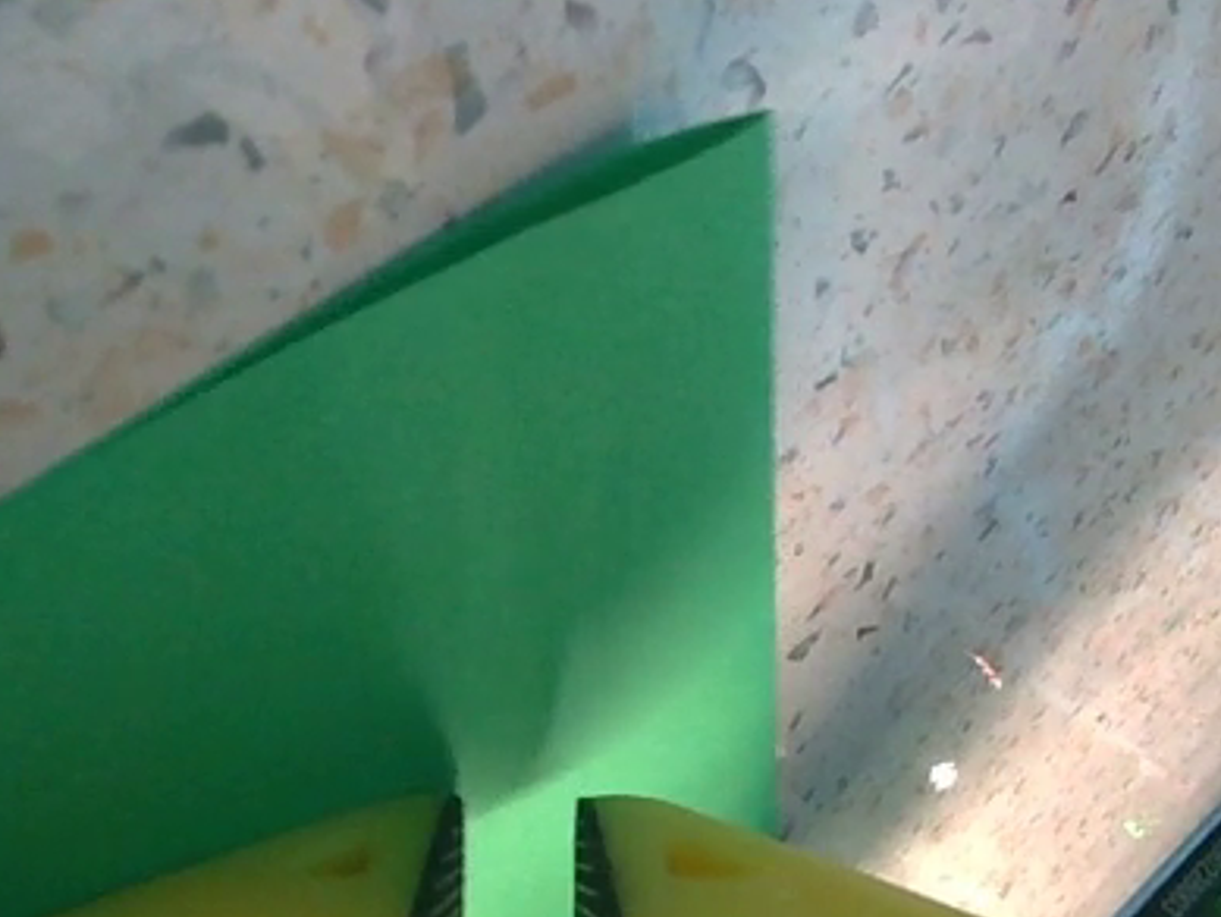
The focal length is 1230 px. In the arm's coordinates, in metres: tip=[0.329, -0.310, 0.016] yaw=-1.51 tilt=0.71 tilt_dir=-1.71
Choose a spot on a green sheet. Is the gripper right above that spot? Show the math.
Green sheet: at (447, 544)
Where the gripper would land: (487, 823)
Offset right in the image ≈ -0.003 m
Offset up in the image ≈ 0.031 m
Image right, in the arm's axes = (cos(yaw), sin(yaw)) = (cos(-1.51), sin(-1.51)) = (0.061, -0.998)
Image up, in the arm's axes = (-sin(yaw), cos(yaw)) = (0.998, 0.061)
Move = offset right × image right + offset up × image up = -0.003 × (0.061, -0.998) + 0.031 × (0.998, 0.061) = (0.031, 0.005) m
New position = tip + move = (0.329, -0.310) + (0.031, 0.005) = (0.360, -0.305) m
Distance to move = √(0.031² + 0.005²) = 0.031 m
Lined up (within 0.02 m)? 0.031 ≥ 0.02, so no
